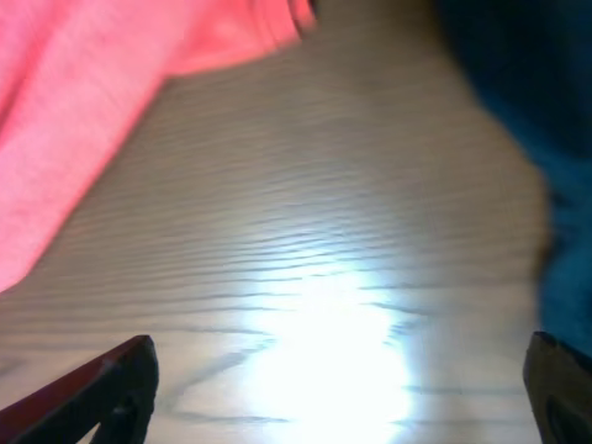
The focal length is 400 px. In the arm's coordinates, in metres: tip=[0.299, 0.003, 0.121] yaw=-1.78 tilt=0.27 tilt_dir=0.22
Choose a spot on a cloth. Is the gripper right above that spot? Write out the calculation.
Cloth: pixel (61, 63)
Going straight down, the gripper lands at: (366, 239)
Error right in the image ≈ -0.176 m
Error up in the image ≈ 0.097 m
Image right, in the arm's axes = (cos(yaw), sin(yaw)) = (cos(-1.78), sin(-1.78)) = (-0.208, -0.978)
Image up, in the arm's axes = (-sin(yaw), cos(yaw)) = (0.978, -0.208)
Move = error right × image right + error up × image up = -0.176 × (-0.208, -0.978) + 0.097 × (0.978, -0.208) = (0.131, 0.152) m
New position = tip + move = (0.299, 0.003) + (0.131, 0.152) = (0.430, 0.155) m
Distance to move = √(0.131² + 0.152²) = 0.201 m
Lined up (within 0.02 m)? 0.201 ≥ 0.02, so no
